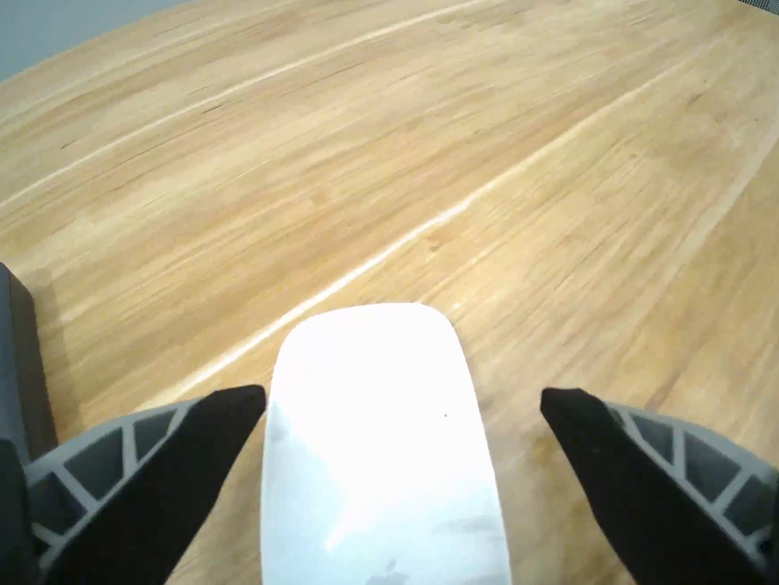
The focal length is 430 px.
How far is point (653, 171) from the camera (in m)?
0.206
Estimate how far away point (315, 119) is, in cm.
25.4
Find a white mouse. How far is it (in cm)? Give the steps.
Location: (385, 555)
Opposite edges: (261, 524), (497, 494)
Size in the image = sqrt((497 - 261)**2 + (524 - 494)**2) = 238 px
True size ~ 5.6 cm
Depth = focal length * true size / size in the image = 430 * 5.6 / 238 = 10.1 cm
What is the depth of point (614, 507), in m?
0.077
